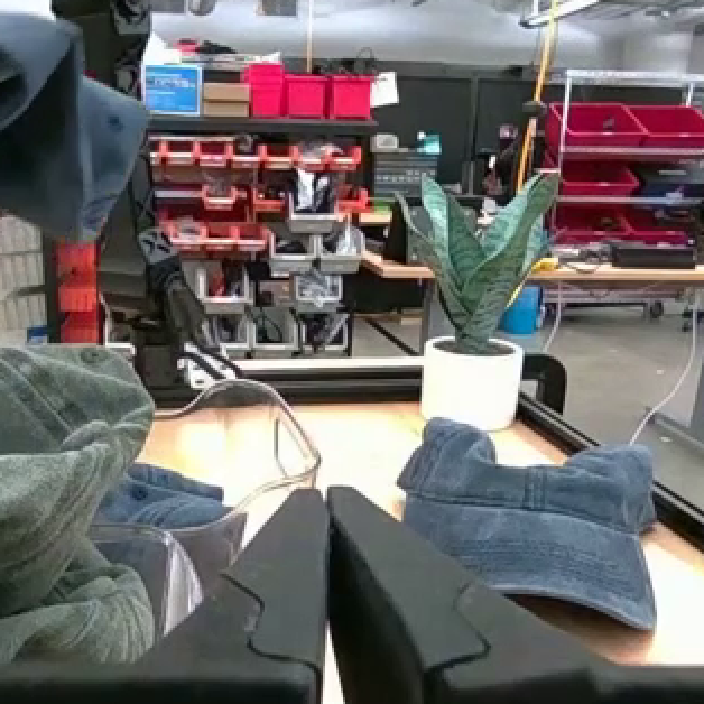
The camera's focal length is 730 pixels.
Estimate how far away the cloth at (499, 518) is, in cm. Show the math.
True span ≈ 14.4 cm
Edges: (405, 505), (636, 537)
Span in pixels = √((636 - 405)² + (537 - 505)²) = 233 px
Depth = focal length × true span / span in pixels = 730 × 14.4 / 233 = 45.1 cm
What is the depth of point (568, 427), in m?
0.672
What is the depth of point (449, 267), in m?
0.701
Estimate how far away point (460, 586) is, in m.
0.072
